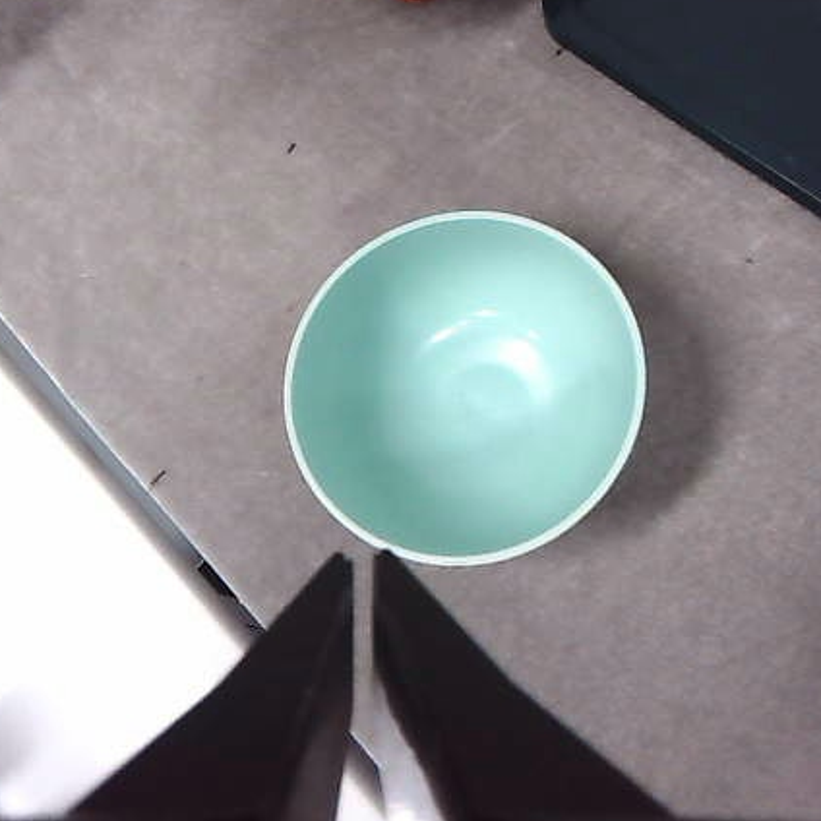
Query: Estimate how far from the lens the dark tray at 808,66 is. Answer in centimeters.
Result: about 32.9 cm
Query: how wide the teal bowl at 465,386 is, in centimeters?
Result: about 12.3 cm
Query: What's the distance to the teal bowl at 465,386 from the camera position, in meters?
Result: about 0.339 m
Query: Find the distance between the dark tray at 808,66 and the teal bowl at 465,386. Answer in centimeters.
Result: about 17.5 cm
